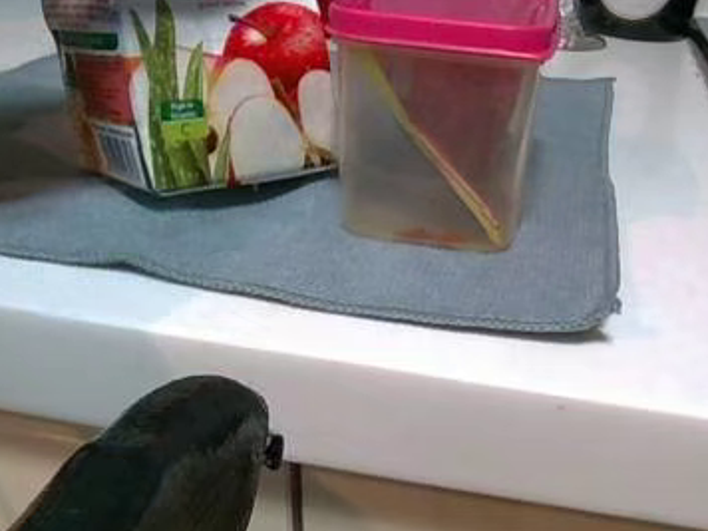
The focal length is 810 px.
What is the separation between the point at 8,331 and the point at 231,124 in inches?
3.57

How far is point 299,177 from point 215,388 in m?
0.197

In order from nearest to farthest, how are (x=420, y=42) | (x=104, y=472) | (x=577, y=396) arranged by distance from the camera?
(x=104, y=472) < (x=577, y=396) < (x=420, y=42)

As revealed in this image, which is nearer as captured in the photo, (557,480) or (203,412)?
(203,412)

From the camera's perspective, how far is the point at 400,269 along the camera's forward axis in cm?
23.1

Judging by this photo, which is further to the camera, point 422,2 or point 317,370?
point 422,2

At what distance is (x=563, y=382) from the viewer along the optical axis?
186mm

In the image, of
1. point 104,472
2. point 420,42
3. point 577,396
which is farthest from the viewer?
point 420,42

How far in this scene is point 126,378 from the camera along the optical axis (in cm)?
22.2

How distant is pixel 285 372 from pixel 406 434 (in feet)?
0.114

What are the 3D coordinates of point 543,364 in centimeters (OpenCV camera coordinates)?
(4.7, 2.5, 19.2)

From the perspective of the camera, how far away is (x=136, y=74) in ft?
0.839

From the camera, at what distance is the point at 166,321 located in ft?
0.699

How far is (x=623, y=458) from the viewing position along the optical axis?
186 millimetres

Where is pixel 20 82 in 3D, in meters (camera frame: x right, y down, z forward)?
(-0.148, -0.081, 0.389)

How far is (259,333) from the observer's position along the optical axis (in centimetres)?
20.8

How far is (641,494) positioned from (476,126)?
4.47 inches

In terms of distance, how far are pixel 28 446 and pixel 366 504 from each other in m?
0.110

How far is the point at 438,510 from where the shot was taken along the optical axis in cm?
22.6

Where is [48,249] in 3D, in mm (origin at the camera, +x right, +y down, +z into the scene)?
(-86, -4, 240)

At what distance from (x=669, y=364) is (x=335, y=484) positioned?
0.103 m

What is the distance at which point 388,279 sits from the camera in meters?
0.226
